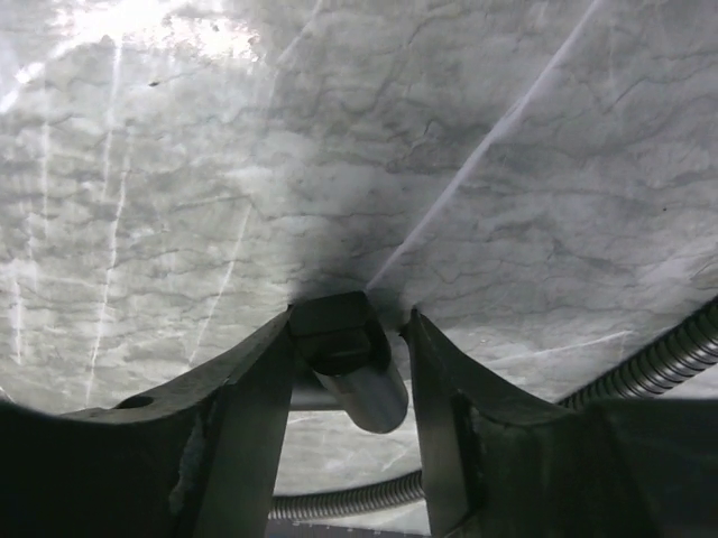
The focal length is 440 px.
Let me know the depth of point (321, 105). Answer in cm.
9.7
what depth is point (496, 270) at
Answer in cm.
13.0
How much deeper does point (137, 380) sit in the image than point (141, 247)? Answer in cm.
6.0
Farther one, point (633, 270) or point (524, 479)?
point (633, 270)
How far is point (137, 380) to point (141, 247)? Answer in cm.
8.9
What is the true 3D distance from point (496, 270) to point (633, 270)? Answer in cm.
3.9
